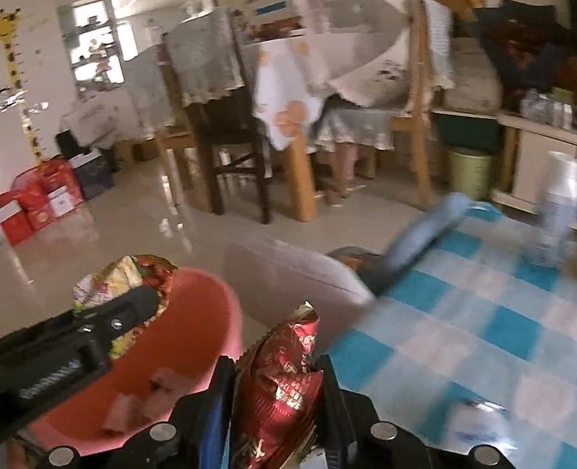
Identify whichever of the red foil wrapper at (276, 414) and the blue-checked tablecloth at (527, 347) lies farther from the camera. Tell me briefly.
the blue-checked tablecloth
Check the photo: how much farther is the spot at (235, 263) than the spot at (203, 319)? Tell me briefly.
Something like 138 millimeters.
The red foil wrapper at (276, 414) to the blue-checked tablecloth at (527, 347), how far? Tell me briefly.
276 millimeters
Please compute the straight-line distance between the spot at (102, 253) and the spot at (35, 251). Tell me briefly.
834 millimeters or so.
